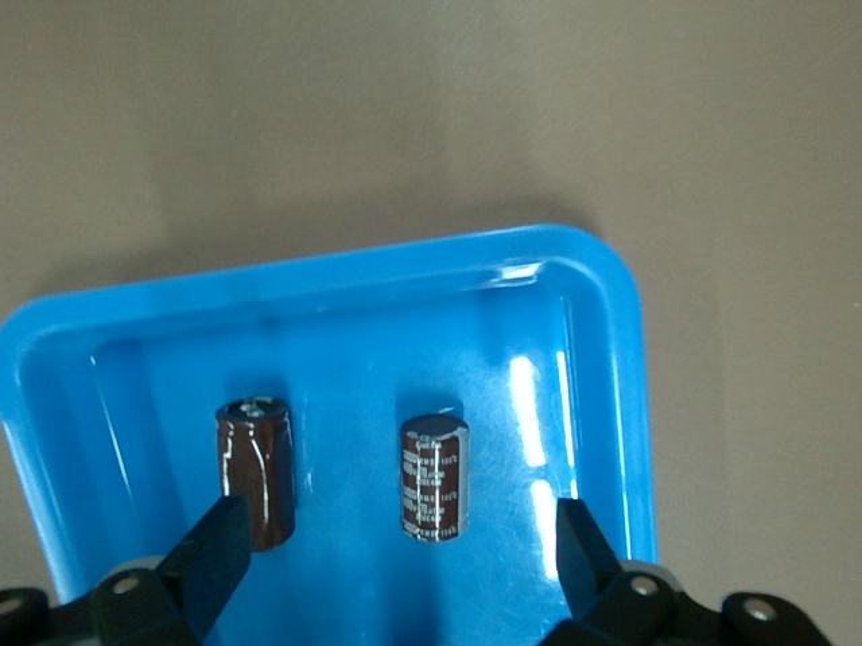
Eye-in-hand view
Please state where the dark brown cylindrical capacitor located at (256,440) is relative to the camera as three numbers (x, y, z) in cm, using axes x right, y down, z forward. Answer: (-7.4, 4.7, 21.6)
